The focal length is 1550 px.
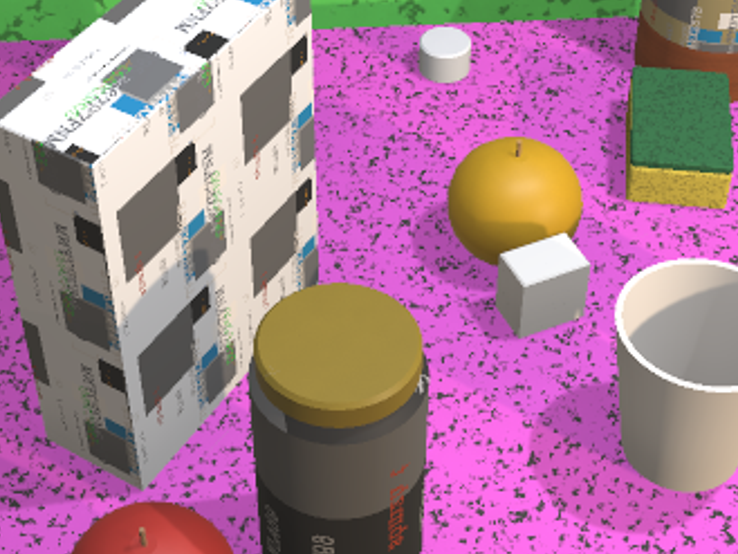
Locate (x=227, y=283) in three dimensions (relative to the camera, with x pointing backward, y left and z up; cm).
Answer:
(-75.4, 6.9, -0.3)

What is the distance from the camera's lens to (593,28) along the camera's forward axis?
1.02 metres

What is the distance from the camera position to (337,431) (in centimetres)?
62.6

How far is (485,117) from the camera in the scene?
3.150 ft

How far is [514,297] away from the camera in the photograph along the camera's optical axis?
81.8cm

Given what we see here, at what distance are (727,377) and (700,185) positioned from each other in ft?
0.50

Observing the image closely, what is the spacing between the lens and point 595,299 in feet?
2.80

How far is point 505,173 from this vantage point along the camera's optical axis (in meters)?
0.82

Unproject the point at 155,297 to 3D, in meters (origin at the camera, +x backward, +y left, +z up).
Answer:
(-0.696, 0.096, -0.009)

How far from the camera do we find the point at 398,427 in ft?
2.07

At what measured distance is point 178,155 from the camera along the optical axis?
66.5cm
